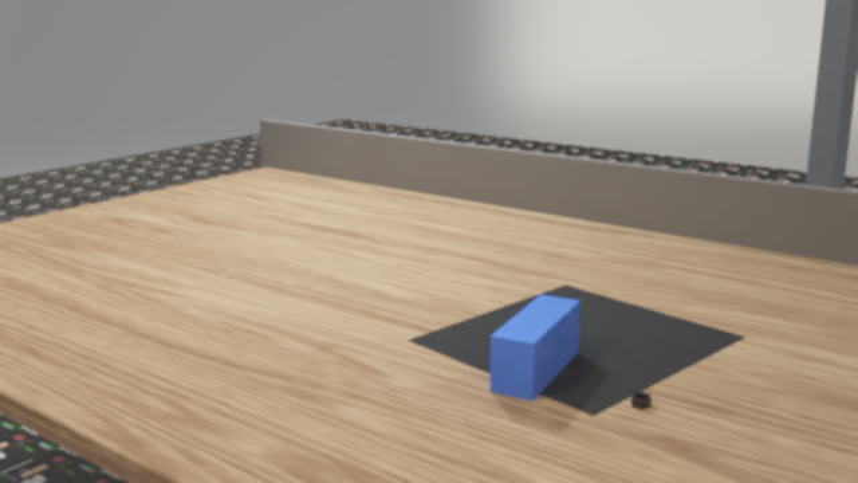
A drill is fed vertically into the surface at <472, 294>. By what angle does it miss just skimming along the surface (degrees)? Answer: 90 deg
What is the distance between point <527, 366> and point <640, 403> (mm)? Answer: 121 mm
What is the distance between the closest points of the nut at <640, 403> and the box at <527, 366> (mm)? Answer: 92 mm
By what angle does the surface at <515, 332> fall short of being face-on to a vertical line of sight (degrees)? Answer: 1 deg
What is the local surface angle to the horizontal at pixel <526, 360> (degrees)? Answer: 90 deg
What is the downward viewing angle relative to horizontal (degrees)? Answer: 16 deg
